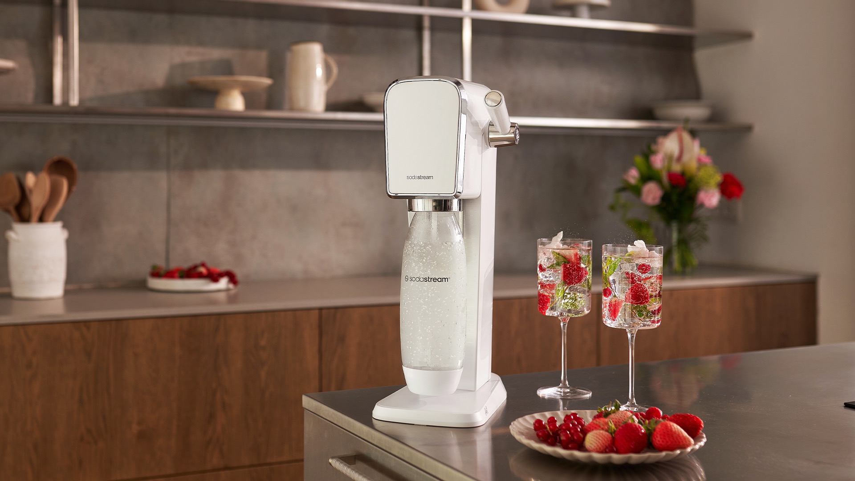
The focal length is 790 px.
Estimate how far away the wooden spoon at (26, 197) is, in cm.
234.6
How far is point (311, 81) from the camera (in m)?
2.627
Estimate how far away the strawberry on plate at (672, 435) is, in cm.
84.3
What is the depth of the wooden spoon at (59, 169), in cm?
243.6
